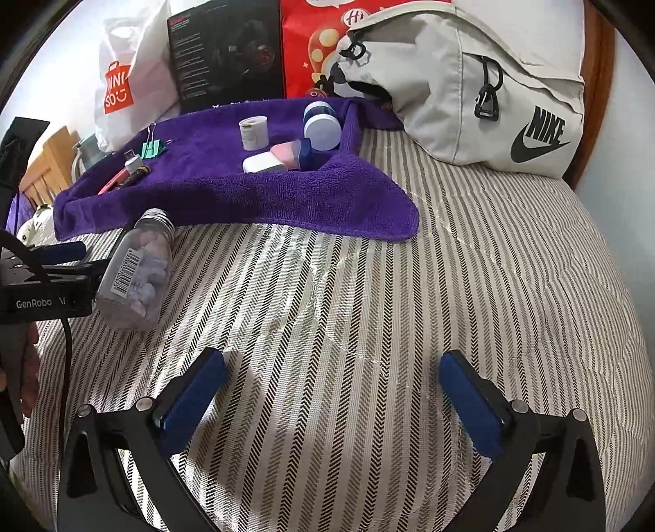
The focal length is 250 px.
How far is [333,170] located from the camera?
13.2cm

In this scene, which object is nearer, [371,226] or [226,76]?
[371,226]

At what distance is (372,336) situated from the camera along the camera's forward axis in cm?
11.6

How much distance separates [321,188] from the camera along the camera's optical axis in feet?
0.441

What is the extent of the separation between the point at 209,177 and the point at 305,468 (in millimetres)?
168

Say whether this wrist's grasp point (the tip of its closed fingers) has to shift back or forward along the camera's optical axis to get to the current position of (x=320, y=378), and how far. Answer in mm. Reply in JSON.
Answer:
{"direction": "back", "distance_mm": 25}

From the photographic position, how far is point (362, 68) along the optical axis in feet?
0.634

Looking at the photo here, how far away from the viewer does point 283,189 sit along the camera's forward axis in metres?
0.137

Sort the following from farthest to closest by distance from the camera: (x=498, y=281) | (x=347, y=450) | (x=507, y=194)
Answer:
1. (x=507, y=194)
2. (x=498, y=281)
3. (x=347, y=450)

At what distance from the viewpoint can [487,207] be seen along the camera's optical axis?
0.595 feet

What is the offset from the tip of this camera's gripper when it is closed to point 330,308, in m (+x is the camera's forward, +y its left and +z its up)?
(-0.003, 0.002, 0.021)

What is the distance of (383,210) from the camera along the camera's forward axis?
5.71 inches

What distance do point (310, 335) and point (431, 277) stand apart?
0.075 m

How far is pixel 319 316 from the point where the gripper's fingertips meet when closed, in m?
0.020

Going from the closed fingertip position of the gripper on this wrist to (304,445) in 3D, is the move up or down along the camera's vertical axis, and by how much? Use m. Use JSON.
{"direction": "down", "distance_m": 0.032}

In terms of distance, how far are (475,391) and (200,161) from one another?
0.971 ft

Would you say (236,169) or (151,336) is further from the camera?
(236,169)

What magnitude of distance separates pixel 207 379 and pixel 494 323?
0.144 meters

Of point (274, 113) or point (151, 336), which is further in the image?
point (274, 113)

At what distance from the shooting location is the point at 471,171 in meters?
0.219

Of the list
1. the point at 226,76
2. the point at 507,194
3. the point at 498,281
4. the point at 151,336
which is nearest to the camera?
the point at 151,336

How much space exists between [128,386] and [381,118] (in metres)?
0.345

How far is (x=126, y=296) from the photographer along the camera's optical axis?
0.340 feet

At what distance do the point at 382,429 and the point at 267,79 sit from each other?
438mm

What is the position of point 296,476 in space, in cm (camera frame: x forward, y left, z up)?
(7.8, 1.5, -8.0)

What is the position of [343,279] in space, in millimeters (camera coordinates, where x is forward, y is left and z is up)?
(136, -6, -1)

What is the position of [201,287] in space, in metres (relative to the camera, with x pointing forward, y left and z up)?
(0.133, 0.077, -0.006)
